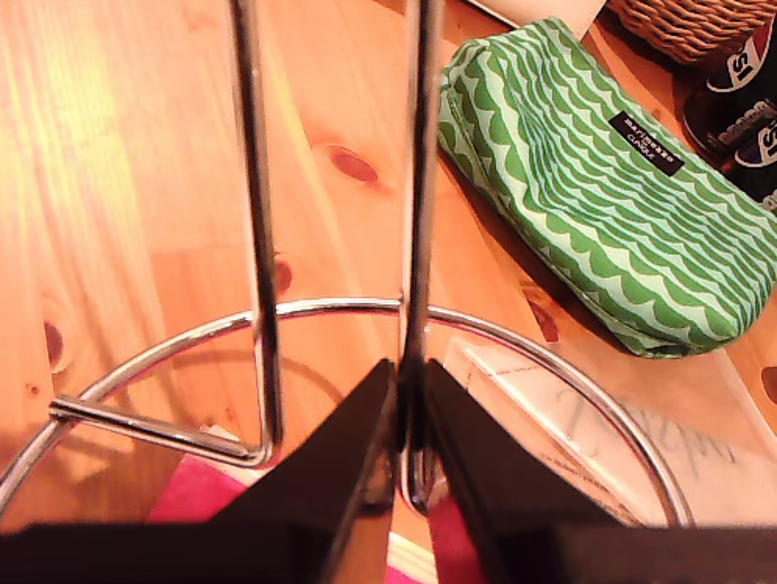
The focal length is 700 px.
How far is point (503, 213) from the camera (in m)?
0.380
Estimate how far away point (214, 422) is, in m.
0.283
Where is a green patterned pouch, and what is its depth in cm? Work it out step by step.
Location: (665, 252)
Edges: (455, 58), (749, 326)
Apparent size = √((749 − 455)² + (326 − 58)²) = 398 px
True size ≈ 21.0 cm
Distance from the camera = focal length × true size ÷ apparent size = 700 × 21.0 ÷ 398 = 36.9 cm
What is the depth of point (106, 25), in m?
0.370
